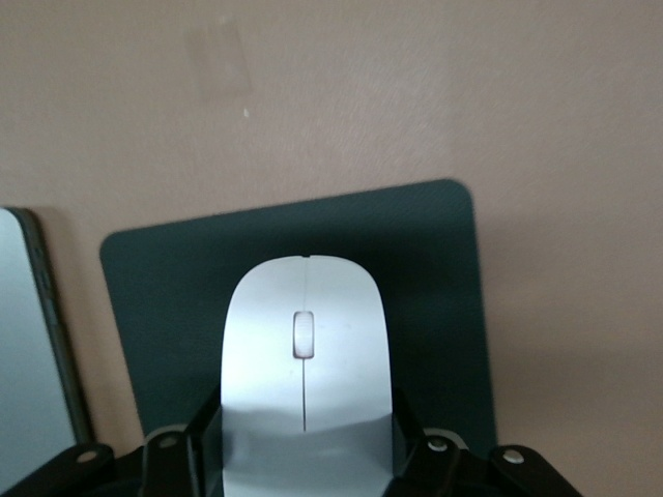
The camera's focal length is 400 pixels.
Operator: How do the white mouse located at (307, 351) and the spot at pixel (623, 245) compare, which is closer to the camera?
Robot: The white mouse located at (307, 351).
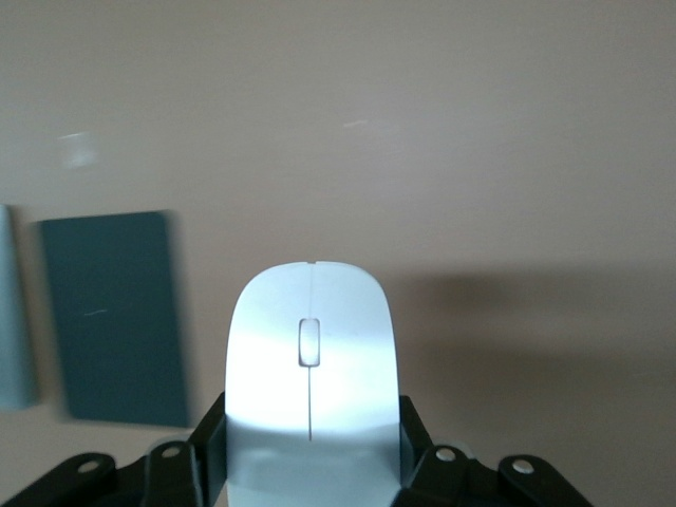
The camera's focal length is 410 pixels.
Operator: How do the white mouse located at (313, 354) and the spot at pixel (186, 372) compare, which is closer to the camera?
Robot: The white mouse located at (313, 354).
